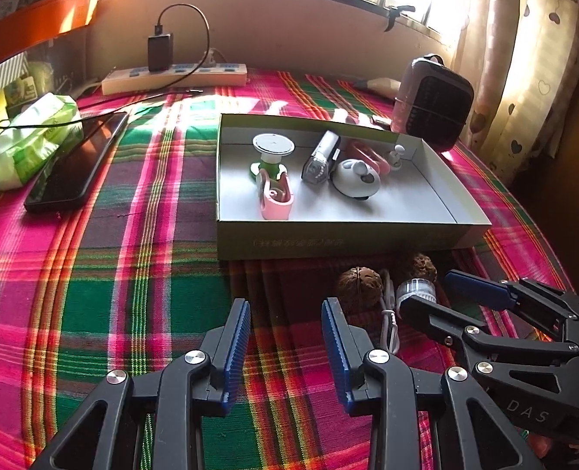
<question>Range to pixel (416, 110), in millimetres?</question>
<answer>305 mm.</answer>
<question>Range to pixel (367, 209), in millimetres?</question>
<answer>224 mm.</answer>
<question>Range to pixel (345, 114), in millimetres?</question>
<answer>372 mm.</answer>
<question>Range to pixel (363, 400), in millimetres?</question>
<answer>63 mm.</answer>
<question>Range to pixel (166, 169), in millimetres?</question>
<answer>215 mm.</answer>
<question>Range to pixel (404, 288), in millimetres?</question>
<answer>154 mm.</answer>
